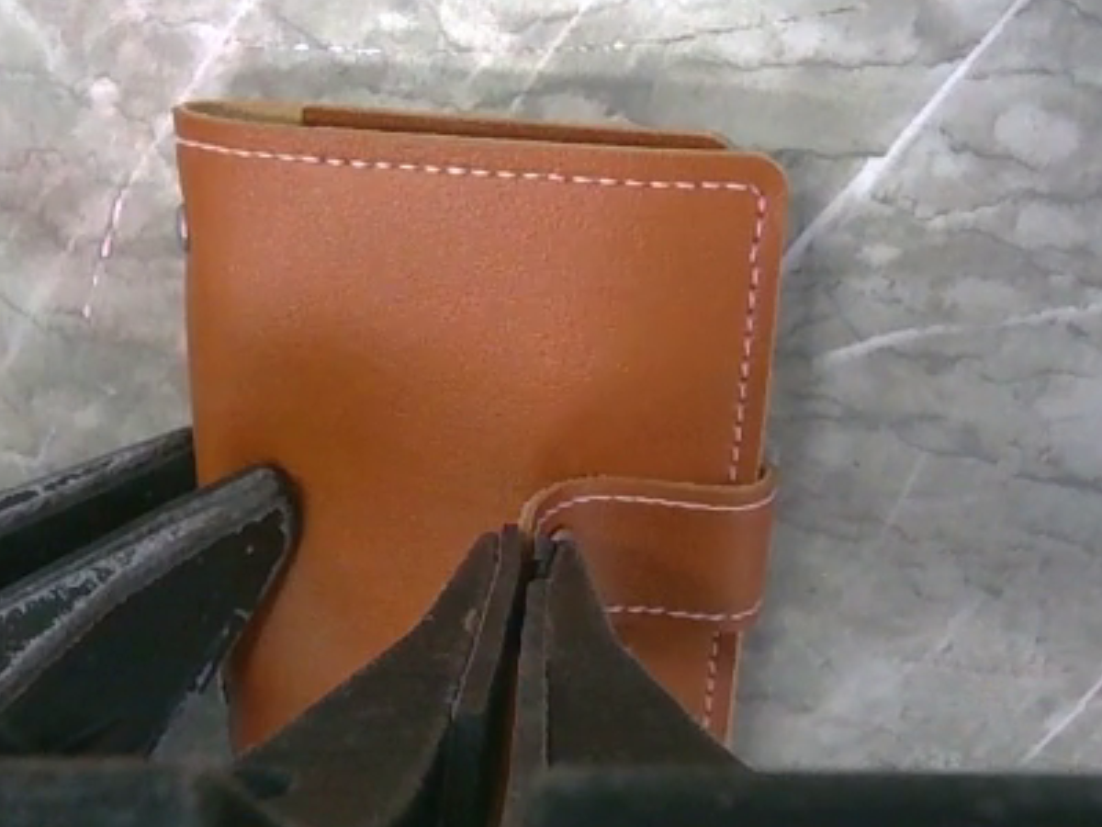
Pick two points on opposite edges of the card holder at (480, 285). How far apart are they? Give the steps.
Actual size ≈ 8.0 cm
Opposite edges: (193, 424), (763, 415)
Size in pixels = √((763 - 193)² + (424 - 415)²) = 570 px
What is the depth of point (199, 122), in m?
0.152
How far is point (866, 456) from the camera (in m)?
0.167
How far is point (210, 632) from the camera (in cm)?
16.3
